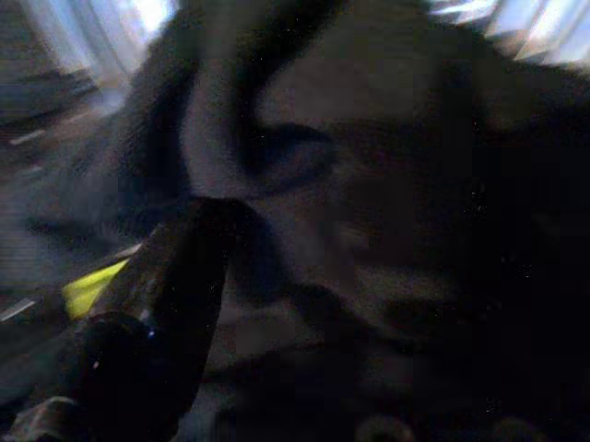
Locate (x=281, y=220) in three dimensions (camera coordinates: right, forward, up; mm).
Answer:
(-3, 88, -1)

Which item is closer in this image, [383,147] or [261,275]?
[383,147]

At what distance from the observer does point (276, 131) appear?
0.252 feet

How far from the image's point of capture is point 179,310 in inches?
2.53

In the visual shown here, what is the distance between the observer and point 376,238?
81 mm

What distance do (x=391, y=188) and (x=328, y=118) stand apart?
0.019 metres

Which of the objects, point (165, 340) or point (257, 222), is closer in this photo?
point (165, 340)

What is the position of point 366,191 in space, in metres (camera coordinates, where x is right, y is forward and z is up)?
(0.015, 0.077, 0.005)

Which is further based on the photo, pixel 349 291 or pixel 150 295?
pixel 349 291

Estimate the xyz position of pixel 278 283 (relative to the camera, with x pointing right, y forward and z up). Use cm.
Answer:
(-0.4, 9.6, -1.7)

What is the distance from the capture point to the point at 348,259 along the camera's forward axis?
8.7 cm

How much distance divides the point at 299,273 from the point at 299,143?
0.034 meters

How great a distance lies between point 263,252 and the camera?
0.094m

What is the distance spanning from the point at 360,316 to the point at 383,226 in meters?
0.025

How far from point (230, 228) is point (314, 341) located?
0.035 m

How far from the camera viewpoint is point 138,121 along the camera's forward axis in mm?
75

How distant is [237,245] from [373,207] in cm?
3.5

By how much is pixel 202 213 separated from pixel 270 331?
3.9cm

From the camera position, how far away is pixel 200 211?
7.7cm

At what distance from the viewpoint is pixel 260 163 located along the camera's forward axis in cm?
8.0

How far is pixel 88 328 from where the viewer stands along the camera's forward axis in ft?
0.179
